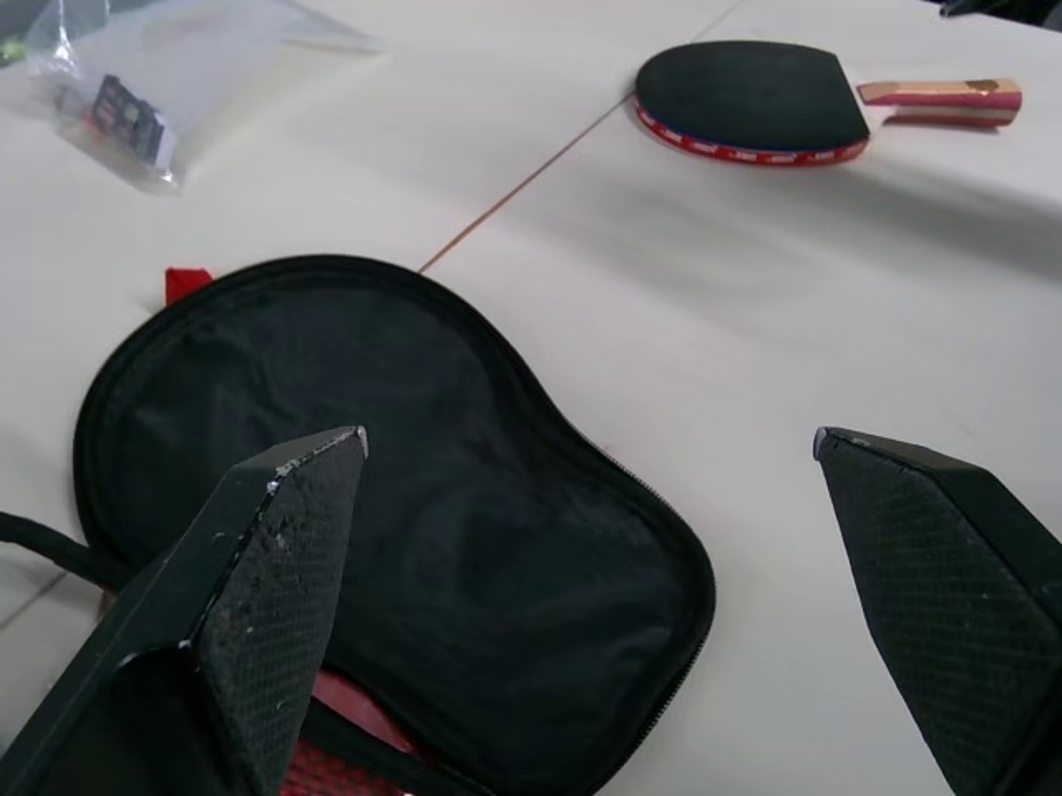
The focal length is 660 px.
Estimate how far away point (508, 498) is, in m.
0.257
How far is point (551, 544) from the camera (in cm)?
24.6
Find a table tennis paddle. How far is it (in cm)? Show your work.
Location: (749, 101)
Edges: (636, 90), (1001, 126)
Size in pixels = √((1001 - 636)² + (126 - 90)²) = 367 px
True size ≈ 25.3 cm
Distance from the camera = focal length · true size / size in pixels = 660 · 25.3 / 367 = 45.5 cm
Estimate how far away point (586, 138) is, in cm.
42.4
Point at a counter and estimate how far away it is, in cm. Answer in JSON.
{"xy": [550, 249], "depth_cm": 35.1}
